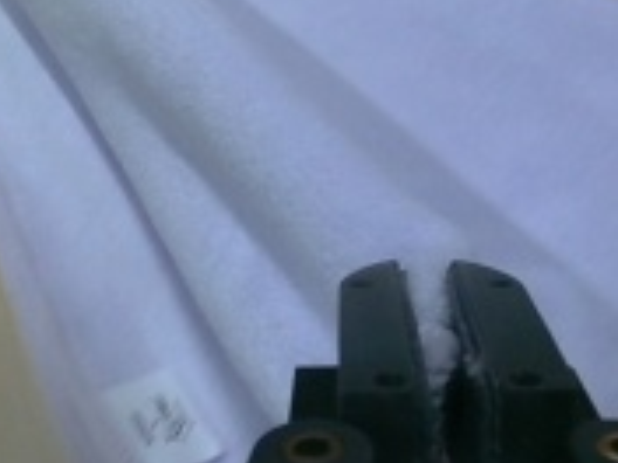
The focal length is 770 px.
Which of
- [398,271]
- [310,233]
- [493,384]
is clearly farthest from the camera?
[310,233]

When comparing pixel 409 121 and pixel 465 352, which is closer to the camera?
pixel 465 352

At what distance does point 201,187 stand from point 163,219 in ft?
0.048

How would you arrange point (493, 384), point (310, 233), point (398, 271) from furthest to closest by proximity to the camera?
1. point (310, 233)
2. point (398, 271)
3. point (493, 384)

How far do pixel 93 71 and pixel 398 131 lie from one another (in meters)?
0.096

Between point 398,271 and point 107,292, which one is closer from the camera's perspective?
point 398,271

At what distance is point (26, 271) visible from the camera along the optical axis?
22.0 cm

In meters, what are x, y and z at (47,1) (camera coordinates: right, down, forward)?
(-0.082, -0.072, 0.251)

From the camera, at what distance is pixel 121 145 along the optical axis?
0.706ft

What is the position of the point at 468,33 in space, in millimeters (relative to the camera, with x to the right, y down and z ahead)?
(45, -55, 214)

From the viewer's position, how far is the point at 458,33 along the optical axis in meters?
0.215

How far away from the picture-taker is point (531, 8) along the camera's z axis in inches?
8.39

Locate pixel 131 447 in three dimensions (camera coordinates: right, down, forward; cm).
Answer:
(-4.1, 5.0, 17.7)

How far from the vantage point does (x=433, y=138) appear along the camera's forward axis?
7.61 inches

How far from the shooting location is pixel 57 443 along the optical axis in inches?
7.73

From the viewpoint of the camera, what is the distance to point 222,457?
168 millimetres

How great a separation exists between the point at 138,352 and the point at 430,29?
119 millimetres

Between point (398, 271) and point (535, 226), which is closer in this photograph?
point (398, 271)

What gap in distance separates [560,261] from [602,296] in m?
0.014

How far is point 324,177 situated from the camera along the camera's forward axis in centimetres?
16.2

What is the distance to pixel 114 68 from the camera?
22.4cm

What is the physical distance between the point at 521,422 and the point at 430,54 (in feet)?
0.506

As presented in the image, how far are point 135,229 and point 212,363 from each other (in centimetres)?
5.1
